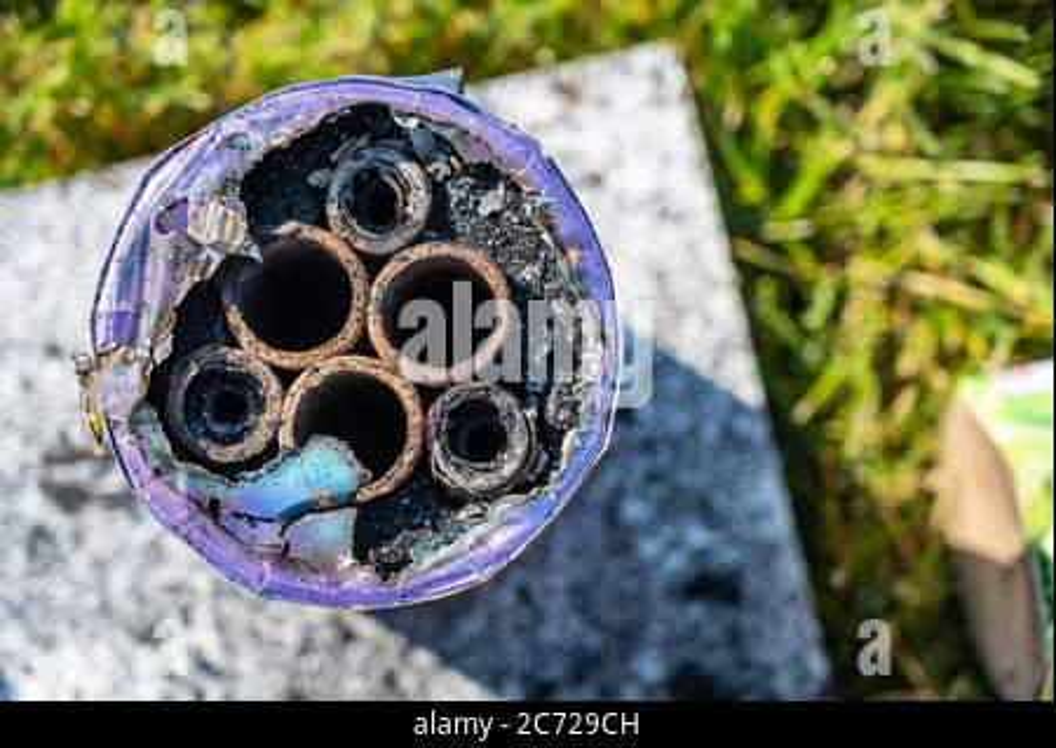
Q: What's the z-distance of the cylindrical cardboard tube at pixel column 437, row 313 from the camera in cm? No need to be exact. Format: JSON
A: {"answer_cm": 32}
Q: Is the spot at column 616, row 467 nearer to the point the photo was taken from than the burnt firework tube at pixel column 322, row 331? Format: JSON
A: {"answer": false}
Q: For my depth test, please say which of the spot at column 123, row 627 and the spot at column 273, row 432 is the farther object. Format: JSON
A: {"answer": "spot at column 123, row 627"}
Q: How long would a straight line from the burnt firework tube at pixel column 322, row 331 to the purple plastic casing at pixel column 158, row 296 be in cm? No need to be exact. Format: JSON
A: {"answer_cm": 3}
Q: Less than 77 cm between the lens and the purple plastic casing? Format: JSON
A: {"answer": true}
